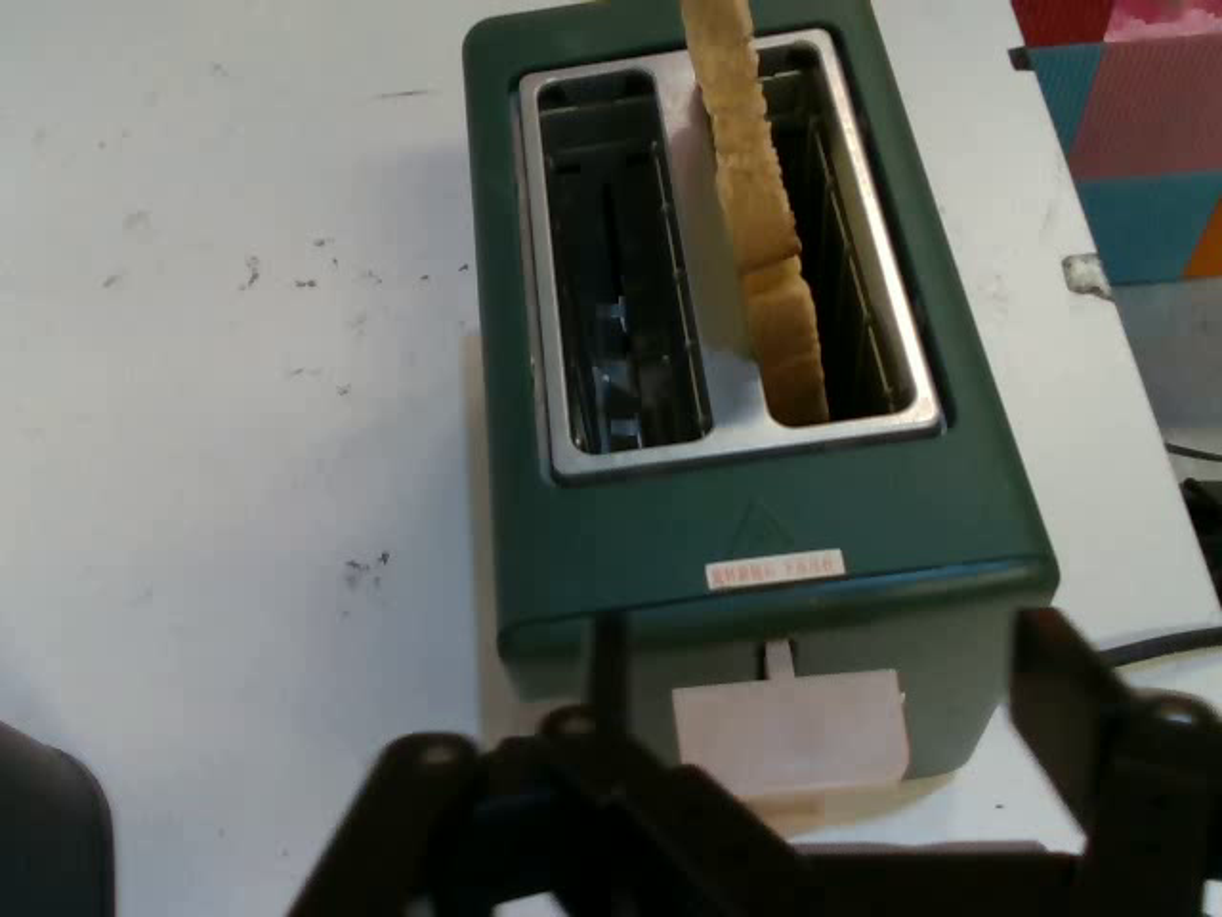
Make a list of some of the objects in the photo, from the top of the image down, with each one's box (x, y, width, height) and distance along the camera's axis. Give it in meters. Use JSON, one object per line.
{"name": "bread slice", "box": [680, 0, 149, 426], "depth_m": 0.261}
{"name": "colorful patterned mat", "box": [1012, 0, 210, 285], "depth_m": 0.945}
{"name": "green toaster", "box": [464, 0, 594, 776], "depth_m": 0.274}
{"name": "black cable", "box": [1100, 627, 122, 40], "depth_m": 0.405}

